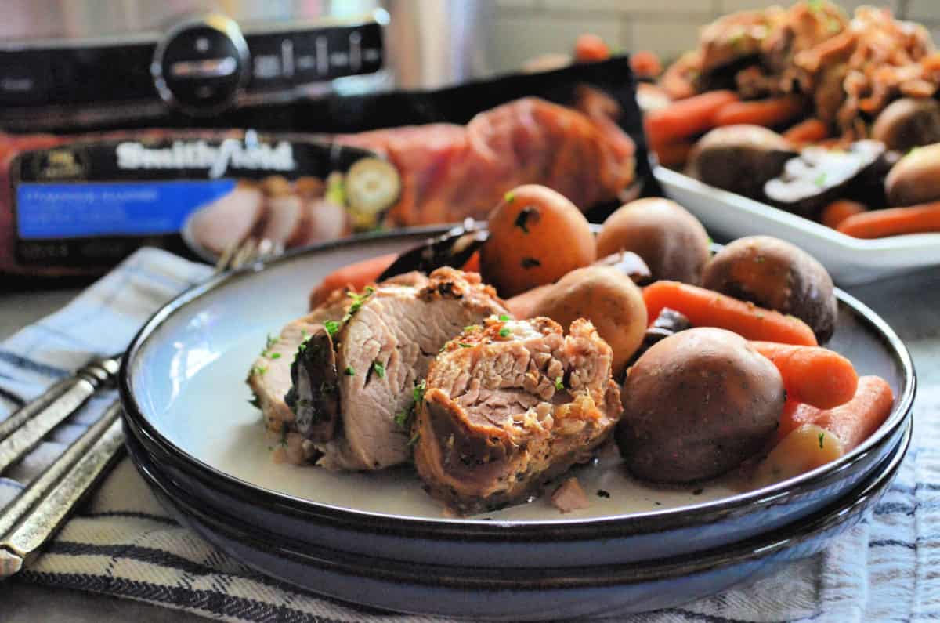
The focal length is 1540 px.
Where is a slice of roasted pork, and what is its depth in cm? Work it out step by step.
Location: (376, 367)
Opposite edges: (293, 459), (459, 271)
Apparent size = sqrt((459 - 293)**2 + (459 - 271)**2) = 251 px
Physical size ~ 8.2 cm
Depth = focal length * physical size / apparent size = 1540 * 8.2 / 251 = 50.3 cm
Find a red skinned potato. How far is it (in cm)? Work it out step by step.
Location: (699, 407)
Opposite edges: (621, 454), (770, 361)
Apparent size = sqrt((770 - 621)**2 + (454 - 361)**2) = 176 px
Physical size ~ 5.7 cm
Depth = focal length * physical size / apparent size = 1540 * 5.7 / 176 = 49.9 cm
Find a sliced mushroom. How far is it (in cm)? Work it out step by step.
Location: (822, 177)
Opposite edges: (771, 201), (883, 146)
Apparent size = sqrt((883 - 771)**2 + (201 - 146)**2) = 125 px
Physical size ~ 6.1 cm
Depth = focal length * physical size / apparent size = 1540 * 6.1 / 125 = 75.2 cm
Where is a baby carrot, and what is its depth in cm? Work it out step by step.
Location: (725, 313)
Opposite edges: (643, 290), (814, 337)
Apparent size = sqrt((814 - 643)**2 + (337 - 290)**2) = 177 px
Physical size ~ 6.5 cm
Depth = focal length * physical size / apparent size = 1540 * 6.5 / 177 = 56.6 cm
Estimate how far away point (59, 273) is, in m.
0.77
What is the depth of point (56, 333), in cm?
64.9
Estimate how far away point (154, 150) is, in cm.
76.7
